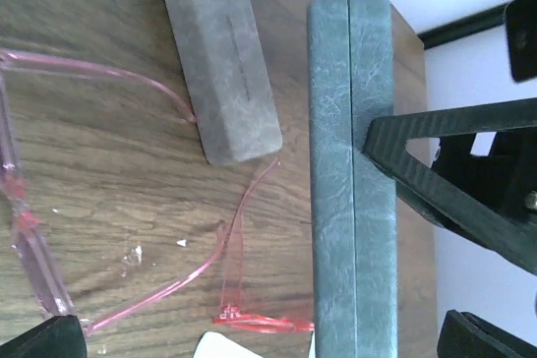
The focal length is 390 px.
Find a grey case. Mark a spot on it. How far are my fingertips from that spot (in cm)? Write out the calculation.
Where the fingertips would meet: at (262, 336), depth ≈ 9.5 cm
Grey case: at (350, 47), depth ≈ 15.8 cm
Forward = object depth - fingertip depth = 15.8 - 9.5 = 6.3 cm
Right of the fingertips ≈ 3.7 cm
Down from the fingertips ≈ -9.6 cm
Total distance = √(forward² + right² + down²) = √(6.3² + 3.7² + (-9.6)²) = 12.1 cm
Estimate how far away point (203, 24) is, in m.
0.28
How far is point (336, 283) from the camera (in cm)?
15.8
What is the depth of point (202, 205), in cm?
30.8
